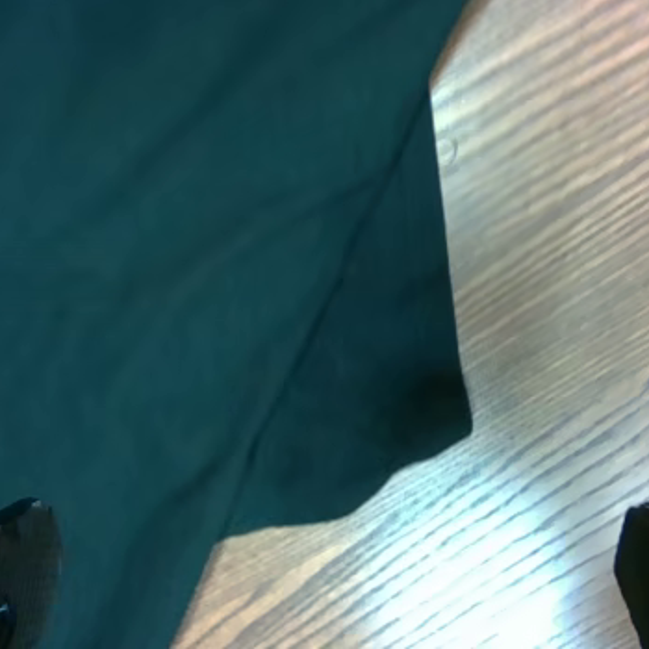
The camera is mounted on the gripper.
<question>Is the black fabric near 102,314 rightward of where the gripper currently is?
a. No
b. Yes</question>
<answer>a.</answer>
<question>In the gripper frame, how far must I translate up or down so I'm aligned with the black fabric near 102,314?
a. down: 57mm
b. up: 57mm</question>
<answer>a.</answer>
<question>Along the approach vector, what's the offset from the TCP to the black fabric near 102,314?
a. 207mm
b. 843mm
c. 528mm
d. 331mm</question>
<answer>a.</answer>
